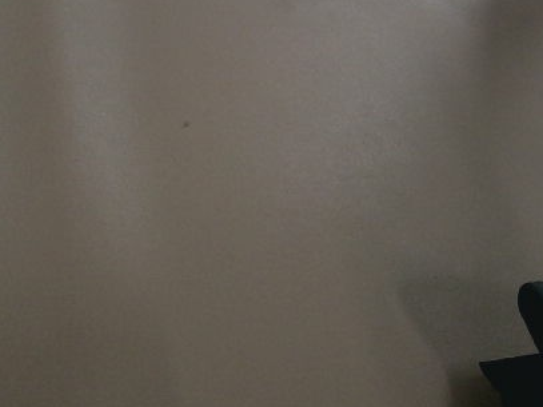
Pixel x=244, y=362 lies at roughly 290 millimeters from the camera.
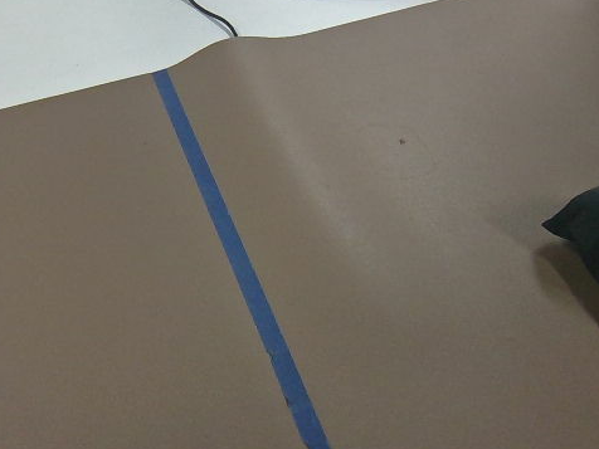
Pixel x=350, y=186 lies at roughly 337 millimeters from the camera.
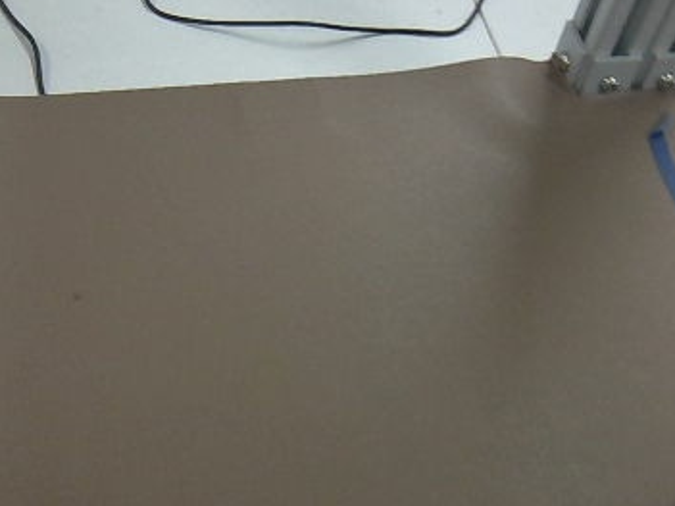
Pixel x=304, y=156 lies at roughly 416 millimeters from the camera.
